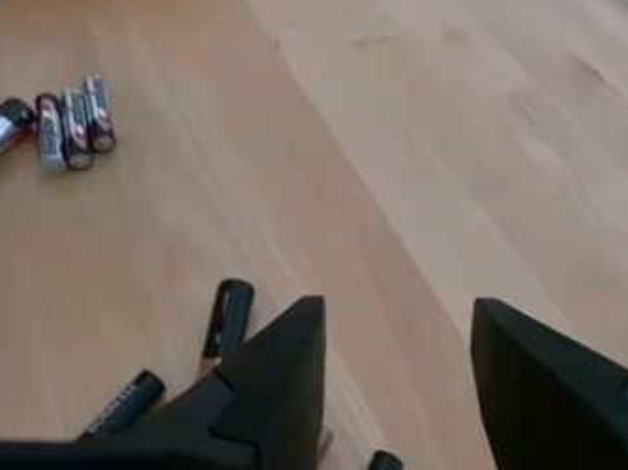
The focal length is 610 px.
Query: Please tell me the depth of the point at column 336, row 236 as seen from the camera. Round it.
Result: ~0.25 metres
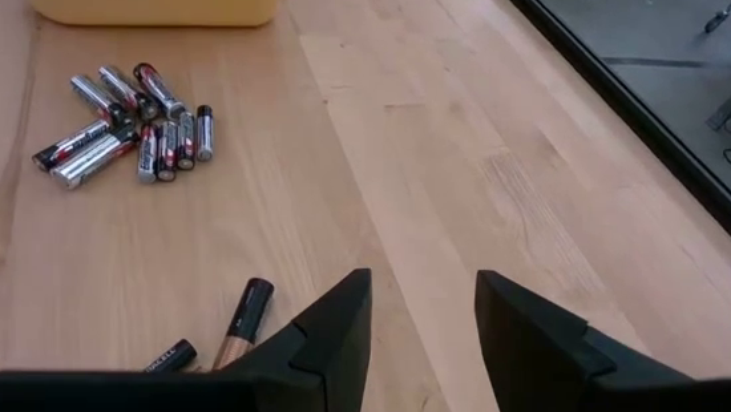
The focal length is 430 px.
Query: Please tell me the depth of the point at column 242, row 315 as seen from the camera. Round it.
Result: ~0.21 metres
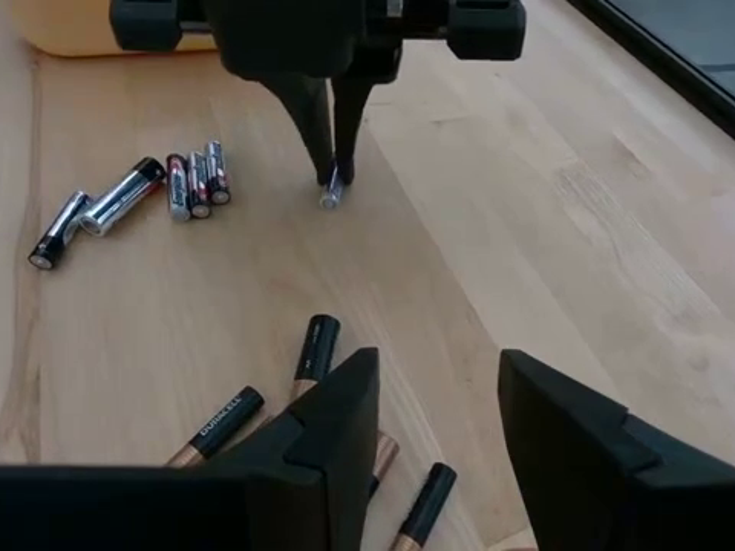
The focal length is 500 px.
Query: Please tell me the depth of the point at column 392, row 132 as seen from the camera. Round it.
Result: ~0.33 metres
